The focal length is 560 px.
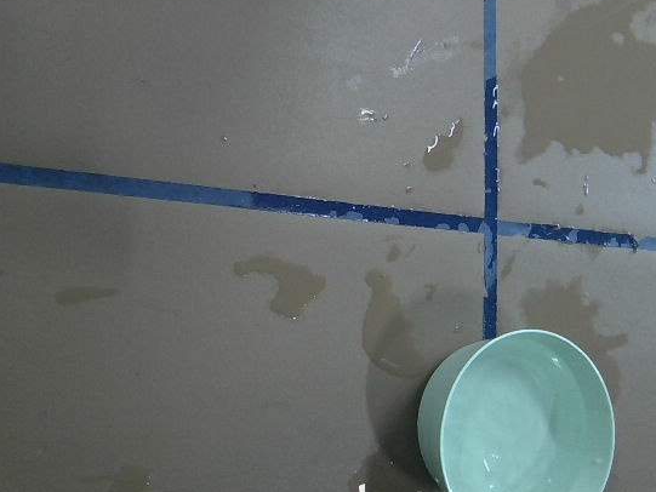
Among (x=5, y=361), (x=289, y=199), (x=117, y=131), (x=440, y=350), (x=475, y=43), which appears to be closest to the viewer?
(x=5, y=361)

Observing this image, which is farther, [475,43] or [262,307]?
[475,43]

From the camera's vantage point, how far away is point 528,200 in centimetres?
38.6

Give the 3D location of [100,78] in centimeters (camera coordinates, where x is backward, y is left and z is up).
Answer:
(-29.2, 12.0, 8.9)

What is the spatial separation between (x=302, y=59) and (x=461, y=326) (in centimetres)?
19.2

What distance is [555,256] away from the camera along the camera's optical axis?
0.391 metres

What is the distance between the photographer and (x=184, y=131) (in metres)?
0.306

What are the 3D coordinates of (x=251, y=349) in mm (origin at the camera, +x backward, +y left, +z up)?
(-311, 42, -57)

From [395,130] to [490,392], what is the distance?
0.567 ft

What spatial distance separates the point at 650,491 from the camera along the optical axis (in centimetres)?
40.3

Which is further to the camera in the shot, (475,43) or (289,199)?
(475,43)

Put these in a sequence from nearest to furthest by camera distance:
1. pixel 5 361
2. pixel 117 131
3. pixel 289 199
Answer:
pixel 5 361 < pixel 117 131 < pixel 289 199

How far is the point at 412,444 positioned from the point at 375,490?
35 millimetres

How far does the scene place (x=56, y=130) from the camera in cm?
28.2

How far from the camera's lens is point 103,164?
28.9 centimetres

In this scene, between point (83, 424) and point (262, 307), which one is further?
point (262, 307)

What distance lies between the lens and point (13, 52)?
277 millimetres

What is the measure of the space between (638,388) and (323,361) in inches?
9.42

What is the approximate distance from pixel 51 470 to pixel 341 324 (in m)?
0.167

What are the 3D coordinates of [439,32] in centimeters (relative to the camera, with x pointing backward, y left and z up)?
(-37.1, -7.3, 14.1)

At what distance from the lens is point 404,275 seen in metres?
0.348

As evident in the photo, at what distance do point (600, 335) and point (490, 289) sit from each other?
0.313ft

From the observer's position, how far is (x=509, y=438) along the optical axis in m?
0.355
